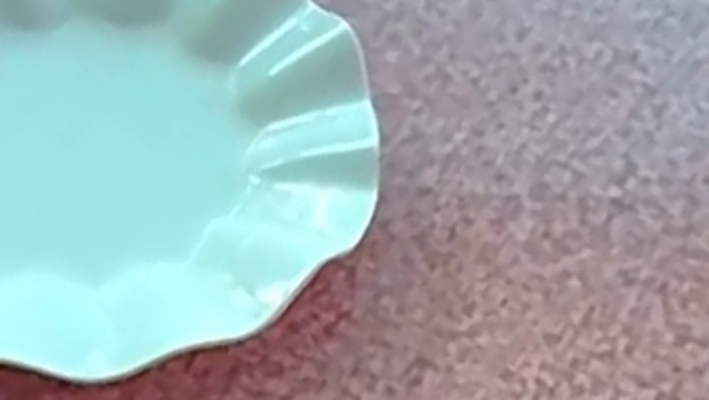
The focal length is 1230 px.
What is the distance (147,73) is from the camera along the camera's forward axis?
428mm

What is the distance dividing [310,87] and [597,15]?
0.128 m

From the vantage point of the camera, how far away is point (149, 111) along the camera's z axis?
1.378 ft

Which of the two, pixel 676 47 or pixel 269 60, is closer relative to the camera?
pixel 269 60

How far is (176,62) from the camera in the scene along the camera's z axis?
0.431 metres

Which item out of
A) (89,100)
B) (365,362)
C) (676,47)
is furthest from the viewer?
(676,47)

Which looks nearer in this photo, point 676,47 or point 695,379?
point 695,379

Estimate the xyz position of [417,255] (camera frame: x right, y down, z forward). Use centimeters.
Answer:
(2.0, 1.8, 40.5)

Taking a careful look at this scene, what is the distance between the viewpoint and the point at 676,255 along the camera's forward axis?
0.417m

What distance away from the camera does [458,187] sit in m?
0.422

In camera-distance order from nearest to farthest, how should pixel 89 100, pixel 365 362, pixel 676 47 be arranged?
pixel 365 362, pixel 89 100, pixel 676 47

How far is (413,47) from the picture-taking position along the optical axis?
1.499 feet

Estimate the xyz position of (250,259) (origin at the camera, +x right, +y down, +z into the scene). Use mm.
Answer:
(-32, 18, 378)

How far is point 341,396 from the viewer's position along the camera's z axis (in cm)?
37.3

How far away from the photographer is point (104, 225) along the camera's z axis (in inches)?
15.28

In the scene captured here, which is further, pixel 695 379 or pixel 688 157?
pixel 688 157

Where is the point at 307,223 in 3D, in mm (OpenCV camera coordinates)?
(-15, 7, 384)

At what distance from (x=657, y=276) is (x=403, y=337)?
0.286ft

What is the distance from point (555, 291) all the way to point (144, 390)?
0.134 meters

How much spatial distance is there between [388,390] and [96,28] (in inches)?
6.56

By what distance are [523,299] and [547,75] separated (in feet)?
0.318

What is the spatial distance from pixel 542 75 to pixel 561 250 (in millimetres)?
76

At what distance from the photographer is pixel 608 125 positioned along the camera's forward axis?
1.461 feet
